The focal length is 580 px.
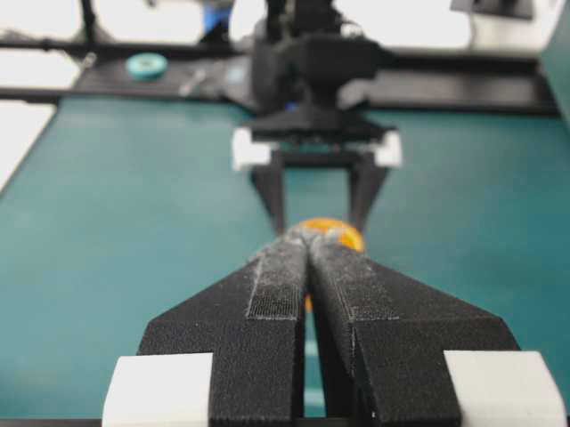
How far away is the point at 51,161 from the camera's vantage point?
645mm

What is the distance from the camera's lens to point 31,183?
61.2 cm

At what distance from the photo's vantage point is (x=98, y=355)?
0.450 m

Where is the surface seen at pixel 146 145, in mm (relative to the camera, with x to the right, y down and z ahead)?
(-158, -89, 679)

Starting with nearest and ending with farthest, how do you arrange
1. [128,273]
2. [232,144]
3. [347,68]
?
[347,68] → [128,273] → [232,144]

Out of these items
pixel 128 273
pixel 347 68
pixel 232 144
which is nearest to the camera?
pixel 347 68

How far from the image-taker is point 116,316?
0.480 meters

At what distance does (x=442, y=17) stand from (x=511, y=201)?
544 millimetres

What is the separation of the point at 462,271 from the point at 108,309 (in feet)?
1.055

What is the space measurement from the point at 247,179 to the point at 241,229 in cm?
8.5

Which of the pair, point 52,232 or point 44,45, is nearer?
point 52,232

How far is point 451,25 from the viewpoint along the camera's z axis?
3.342 ft

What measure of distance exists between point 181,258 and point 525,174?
16.11 inches

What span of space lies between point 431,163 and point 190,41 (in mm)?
453

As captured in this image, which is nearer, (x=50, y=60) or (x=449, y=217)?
(x=449, y=217)

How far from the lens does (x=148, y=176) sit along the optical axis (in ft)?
2.074

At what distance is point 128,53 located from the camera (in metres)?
0.860

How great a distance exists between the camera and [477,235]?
0.584 m

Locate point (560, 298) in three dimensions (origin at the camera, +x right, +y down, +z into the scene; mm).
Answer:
(252, 70, 521)

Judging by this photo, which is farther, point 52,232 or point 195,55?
point 195,55

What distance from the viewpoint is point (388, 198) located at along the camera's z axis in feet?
2.043

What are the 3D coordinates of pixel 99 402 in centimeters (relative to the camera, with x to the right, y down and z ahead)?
(-13.2, 13.1, 41.8)

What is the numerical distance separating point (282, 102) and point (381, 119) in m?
0.134
